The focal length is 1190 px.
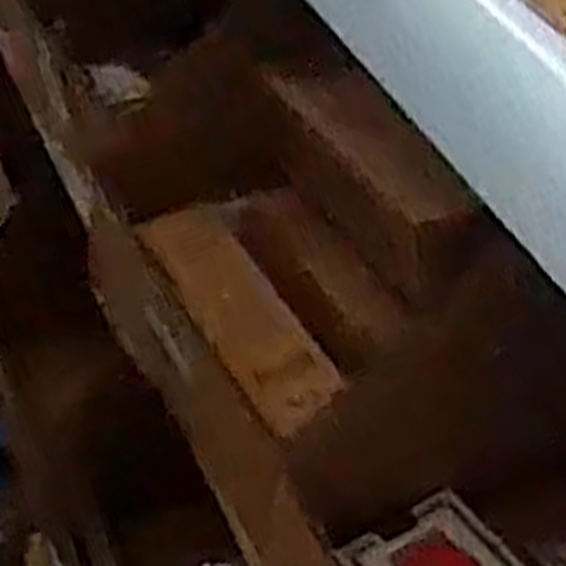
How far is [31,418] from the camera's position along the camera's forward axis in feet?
5.060

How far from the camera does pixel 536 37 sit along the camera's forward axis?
282 mm

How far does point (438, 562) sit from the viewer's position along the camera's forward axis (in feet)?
1.586

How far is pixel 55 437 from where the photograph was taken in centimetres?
153.4

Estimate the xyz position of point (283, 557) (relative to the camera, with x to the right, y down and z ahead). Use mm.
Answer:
(0, 114, 499)

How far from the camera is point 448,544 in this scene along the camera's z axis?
48.9 centimetres

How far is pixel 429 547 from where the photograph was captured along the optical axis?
48.6cm

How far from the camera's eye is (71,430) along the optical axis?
1516mm

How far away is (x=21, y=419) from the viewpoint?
1542 mm

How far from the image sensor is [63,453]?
1526 mm
